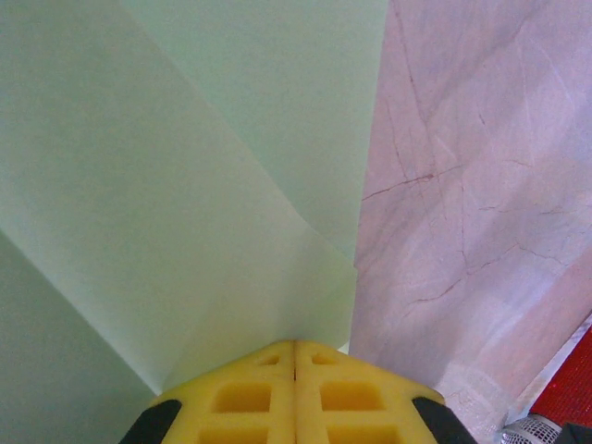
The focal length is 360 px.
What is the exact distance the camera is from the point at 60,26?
0.043 meters

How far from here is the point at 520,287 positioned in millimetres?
178

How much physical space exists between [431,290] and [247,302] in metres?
0.074

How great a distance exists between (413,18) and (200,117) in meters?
0.050

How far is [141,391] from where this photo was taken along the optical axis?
2.83 inches

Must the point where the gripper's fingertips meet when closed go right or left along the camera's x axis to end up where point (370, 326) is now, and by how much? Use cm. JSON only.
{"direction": "right", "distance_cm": 2.4}

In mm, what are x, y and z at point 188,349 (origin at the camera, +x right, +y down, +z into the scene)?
(-21, 26, 74)

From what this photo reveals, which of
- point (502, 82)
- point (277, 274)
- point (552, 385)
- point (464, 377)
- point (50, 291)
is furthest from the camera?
point (552, 385)

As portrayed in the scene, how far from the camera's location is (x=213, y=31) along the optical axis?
0.175ft

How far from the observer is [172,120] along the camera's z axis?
0.055 meters

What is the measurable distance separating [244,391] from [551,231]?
0.557 feet

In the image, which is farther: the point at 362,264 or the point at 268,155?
the point at 362,264

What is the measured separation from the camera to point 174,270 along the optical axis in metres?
0.066

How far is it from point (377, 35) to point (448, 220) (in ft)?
0.211

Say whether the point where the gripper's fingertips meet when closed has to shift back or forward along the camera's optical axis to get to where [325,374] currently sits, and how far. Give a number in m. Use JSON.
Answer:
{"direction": "back", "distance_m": 0.021}

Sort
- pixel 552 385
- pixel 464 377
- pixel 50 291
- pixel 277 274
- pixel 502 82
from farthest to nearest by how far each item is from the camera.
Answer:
1. pixel 552 385
2. pixel 464 377
3. pixel 502 82
4. pixel 277 274
5. pixel 50 291

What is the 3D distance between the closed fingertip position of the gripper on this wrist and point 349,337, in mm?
21

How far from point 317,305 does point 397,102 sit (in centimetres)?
5.2

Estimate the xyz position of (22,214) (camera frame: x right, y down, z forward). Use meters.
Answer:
(-0.036, -0.001, 0.049)

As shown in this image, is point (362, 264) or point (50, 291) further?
point (362, 264)

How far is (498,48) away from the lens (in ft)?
0.306

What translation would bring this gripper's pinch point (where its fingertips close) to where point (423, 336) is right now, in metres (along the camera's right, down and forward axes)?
(0.049, 0.007, 0.043)

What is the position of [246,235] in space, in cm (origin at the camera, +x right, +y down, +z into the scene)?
(-0.9, 0.2, 7.2)

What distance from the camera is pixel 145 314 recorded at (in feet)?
0.216

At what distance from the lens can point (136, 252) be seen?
6.0 centimetres

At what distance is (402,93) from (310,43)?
0.028 meters
